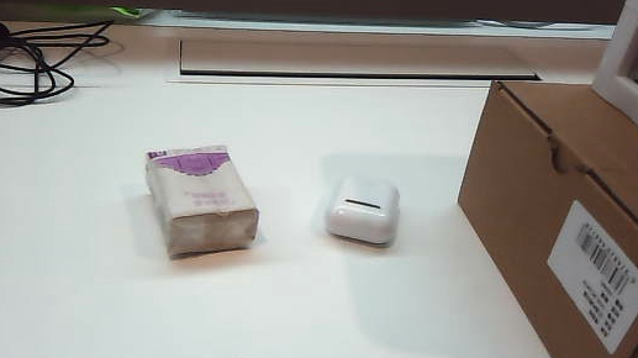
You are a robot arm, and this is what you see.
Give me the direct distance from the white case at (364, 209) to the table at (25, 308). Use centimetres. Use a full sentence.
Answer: A straight line from the white case at (364, 209) to the table at (25, 308) would be 19.2 cm long.
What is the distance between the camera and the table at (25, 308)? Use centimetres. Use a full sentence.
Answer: The camera is separated from the table at (25, 308) by 28.3 cm.
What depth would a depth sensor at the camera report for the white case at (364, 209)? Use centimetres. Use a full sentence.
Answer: The white case at (364, 209) lies at roughly 33.3 cm from the camera.
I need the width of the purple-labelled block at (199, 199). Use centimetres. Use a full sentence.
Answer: A grasp on the purple-labelled block at (199, 199) requires a jaw opening of about 5.6 cm.
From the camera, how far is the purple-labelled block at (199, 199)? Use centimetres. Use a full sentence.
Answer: Looking through the camera, the purple-labelled block at (199, 199) is about 31.7 cm away.
